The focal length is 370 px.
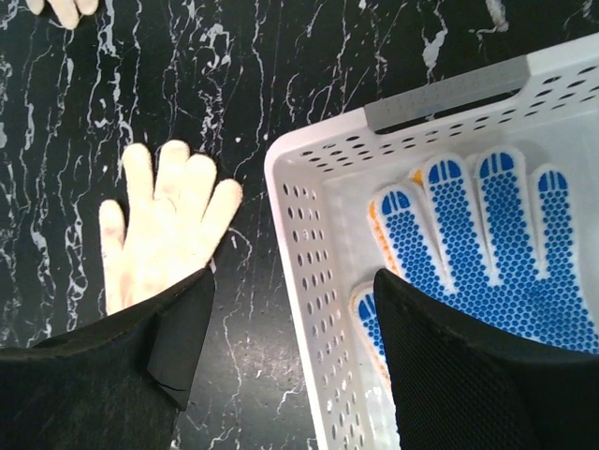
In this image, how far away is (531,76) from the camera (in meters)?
0.173

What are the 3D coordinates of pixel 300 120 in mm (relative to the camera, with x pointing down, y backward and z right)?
(-89, -301, 1)

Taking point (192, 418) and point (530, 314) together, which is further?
point (192, 418)

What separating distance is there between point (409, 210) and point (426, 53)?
12.1cm

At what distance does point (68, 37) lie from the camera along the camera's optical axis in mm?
393

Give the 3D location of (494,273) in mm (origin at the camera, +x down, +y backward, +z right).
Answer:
(27, -221, 118)

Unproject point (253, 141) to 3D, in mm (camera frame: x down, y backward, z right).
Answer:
(-75, -316, -40)

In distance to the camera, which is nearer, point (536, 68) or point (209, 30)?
point (536, 68)

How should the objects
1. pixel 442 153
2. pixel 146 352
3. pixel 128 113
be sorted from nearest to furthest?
pixel 146 352 → pixel 442 153 → pixel 128 113

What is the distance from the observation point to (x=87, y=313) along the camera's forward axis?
38.0 centimetres

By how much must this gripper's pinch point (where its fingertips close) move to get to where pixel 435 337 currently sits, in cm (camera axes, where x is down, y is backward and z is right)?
(0.5, 6.5, 3.4)

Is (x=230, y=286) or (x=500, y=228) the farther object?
(x=230, y=286)

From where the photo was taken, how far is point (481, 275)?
227 millimetres

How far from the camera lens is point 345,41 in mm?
288

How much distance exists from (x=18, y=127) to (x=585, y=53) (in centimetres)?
52.3

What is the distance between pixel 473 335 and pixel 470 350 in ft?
0.040

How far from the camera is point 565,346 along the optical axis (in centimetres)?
20.7

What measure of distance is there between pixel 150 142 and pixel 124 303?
0.513ft

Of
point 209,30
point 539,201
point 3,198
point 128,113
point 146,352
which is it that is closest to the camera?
point 146,352

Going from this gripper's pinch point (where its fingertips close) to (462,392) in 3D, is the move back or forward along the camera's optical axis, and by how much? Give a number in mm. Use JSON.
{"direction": "back", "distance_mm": 79}

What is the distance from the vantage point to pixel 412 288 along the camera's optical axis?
0.390ft

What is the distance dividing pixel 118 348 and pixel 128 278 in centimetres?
30.7

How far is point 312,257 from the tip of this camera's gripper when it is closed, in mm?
94

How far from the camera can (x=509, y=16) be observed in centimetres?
24.9

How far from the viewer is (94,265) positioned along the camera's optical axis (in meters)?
0.377

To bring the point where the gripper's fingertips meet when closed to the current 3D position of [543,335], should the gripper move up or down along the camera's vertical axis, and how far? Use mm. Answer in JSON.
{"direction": "down", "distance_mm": 42}

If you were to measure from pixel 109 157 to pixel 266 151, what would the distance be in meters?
0.177
